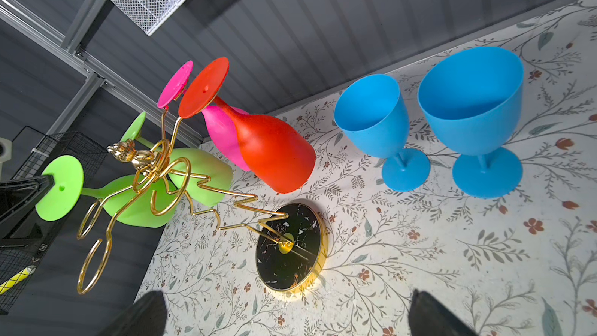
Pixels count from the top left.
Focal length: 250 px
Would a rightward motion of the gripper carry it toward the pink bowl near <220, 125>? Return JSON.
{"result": false}
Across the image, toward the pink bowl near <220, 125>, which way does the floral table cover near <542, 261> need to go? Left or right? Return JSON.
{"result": "left"}
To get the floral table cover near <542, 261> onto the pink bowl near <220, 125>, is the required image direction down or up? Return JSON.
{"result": "up"}
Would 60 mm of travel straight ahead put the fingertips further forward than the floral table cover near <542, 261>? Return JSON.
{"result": false}
